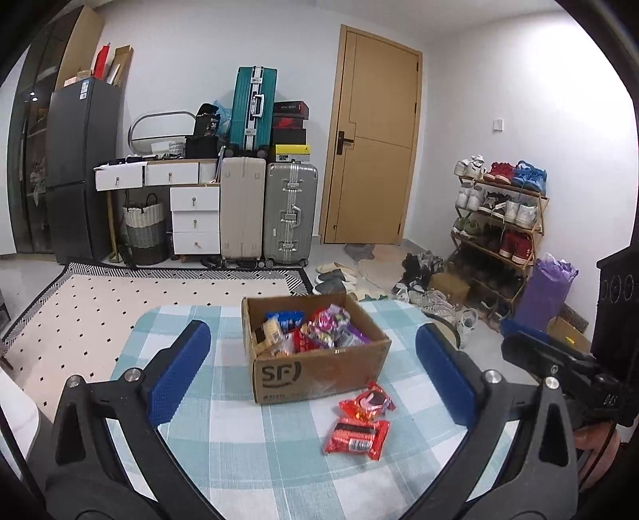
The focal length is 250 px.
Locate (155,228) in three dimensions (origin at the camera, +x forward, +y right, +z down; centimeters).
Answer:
(177.0, -131.8, -21.1)

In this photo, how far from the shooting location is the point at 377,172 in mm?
2588

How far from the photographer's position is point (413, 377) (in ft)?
1.550

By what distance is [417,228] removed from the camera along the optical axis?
9.564 feet

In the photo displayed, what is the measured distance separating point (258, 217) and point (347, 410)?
165.5 cm

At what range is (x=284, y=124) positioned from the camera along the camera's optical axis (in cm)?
193.0

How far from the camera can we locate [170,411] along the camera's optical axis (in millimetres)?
63

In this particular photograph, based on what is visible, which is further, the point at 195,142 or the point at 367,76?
the point at 367,76

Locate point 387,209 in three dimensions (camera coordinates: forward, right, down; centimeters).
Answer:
(280.2, 91.3, -53.1)

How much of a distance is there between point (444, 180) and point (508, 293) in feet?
4.867

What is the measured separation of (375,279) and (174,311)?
1.860 metres

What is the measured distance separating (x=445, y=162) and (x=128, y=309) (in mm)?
3238

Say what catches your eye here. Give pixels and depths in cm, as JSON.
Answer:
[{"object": "checked tablecloth", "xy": [248, 452], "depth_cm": 28.1}, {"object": "dotted rug", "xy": [120, 304], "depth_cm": 129.8}, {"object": "cardboard box", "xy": [320, 372], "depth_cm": 37.5}, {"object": "door", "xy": [372, 144], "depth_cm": 244.9}]

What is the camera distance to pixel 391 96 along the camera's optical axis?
2.294 m

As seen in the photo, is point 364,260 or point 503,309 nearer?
point 503,309

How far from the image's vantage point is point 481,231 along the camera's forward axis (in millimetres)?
1735

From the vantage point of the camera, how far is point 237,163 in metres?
1.666

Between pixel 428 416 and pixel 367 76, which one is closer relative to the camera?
pixel 428 416
